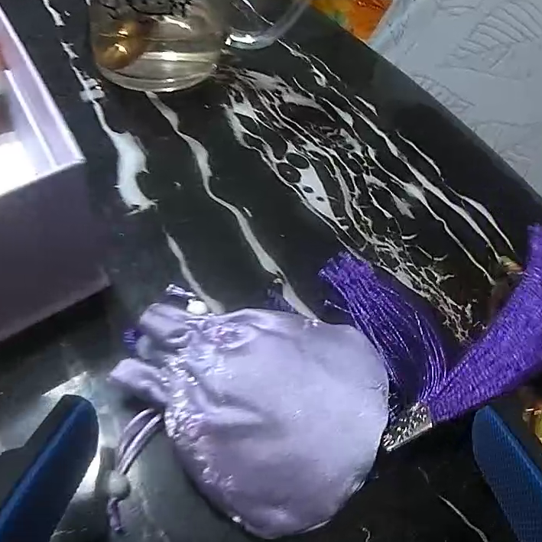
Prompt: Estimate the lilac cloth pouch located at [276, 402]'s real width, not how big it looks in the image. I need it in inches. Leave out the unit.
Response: 2.3

